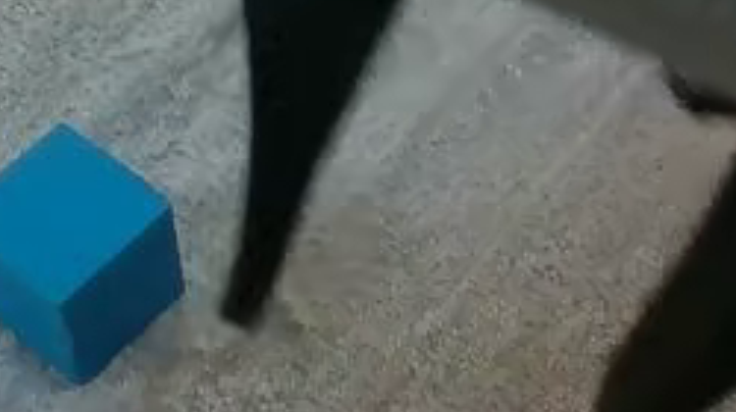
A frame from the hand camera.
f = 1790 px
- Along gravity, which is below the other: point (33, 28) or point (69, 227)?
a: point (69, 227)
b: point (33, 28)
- b
